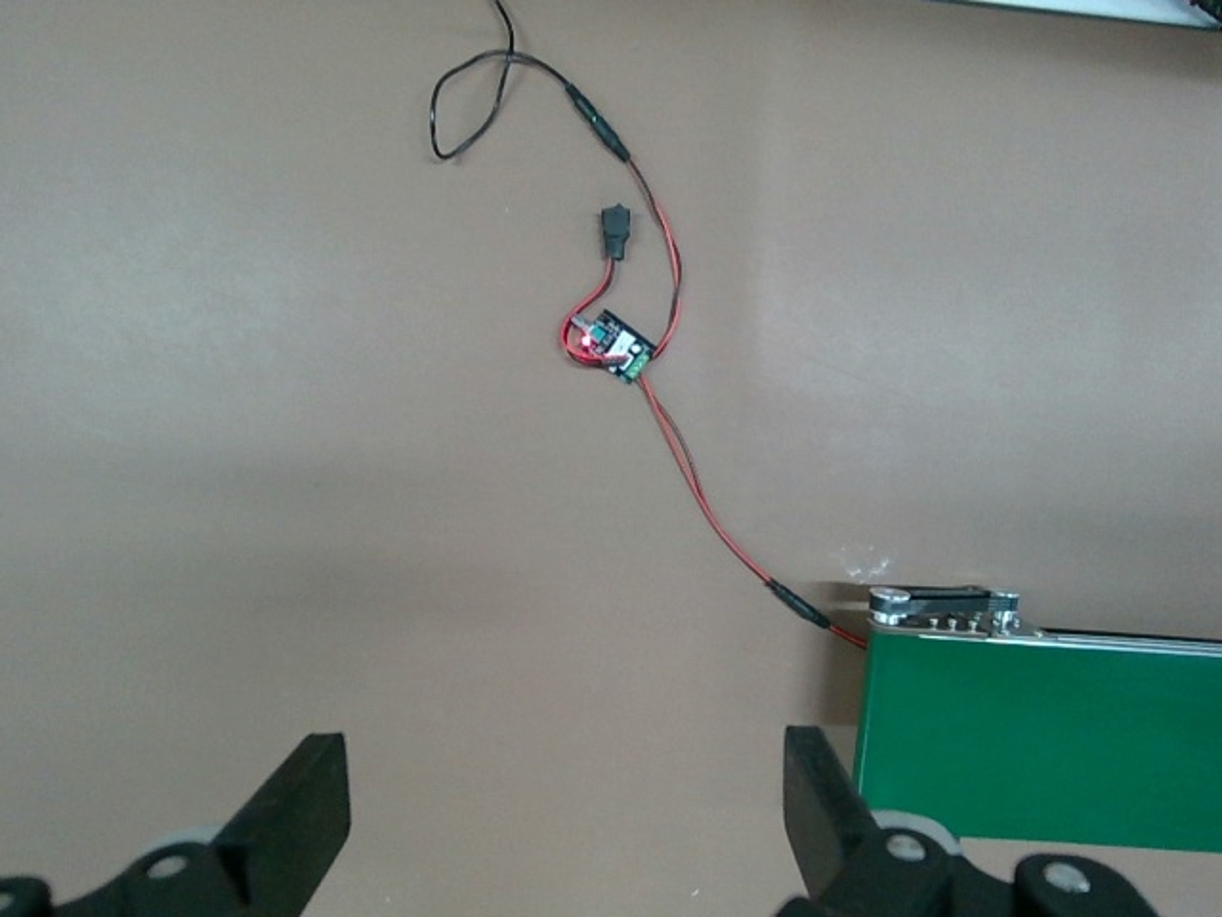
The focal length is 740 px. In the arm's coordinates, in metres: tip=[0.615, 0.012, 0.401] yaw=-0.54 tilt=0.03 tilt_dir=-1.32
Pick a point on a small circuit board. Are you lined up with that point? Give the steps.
Small circuit board: pixel (615, 348)
Where the gripper would land: (591, 489)
Gap right in the image ≈ 0.020 m
Gap up in the image ≈ 0.106 m
Image right, in the arm's axes = (cos(yaw), sin(yaw)) = (cos(-0.54), sin(-0.54)) = (0.858, -0.514)
Image up, in the arm's axes = (-sin(yaw), cos(yaw)) = (0.514, 0.858)
Move = gap right × image right + gap up × image up = 0.020 × (0.858, -0.514) + 0.106 × (0.514, 0.858) = (0.072, 0.081) m
Goal = tip + move = (0.615, 0.012) + (0.072, 0.081) = (0.687, 0.093) m
Length of the move = √(0.072² + 0.081²) = 0.108 m
Lined up (within 0.02 m)? 0.108 ≥ 0.02, so no
